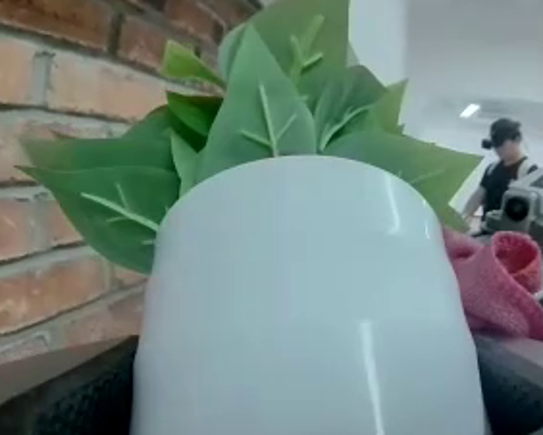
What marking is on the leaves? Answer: Pale, raised-looking veins
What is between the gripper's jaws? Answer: A smooth white pot with a leafy green plant is between the jaws.
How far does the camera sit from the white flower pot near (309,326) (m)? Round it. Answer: 0.06 meters
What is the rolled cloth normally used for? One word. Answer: Cleaning
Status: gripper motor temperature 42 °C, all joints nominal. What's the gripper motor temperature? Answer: 42 °C
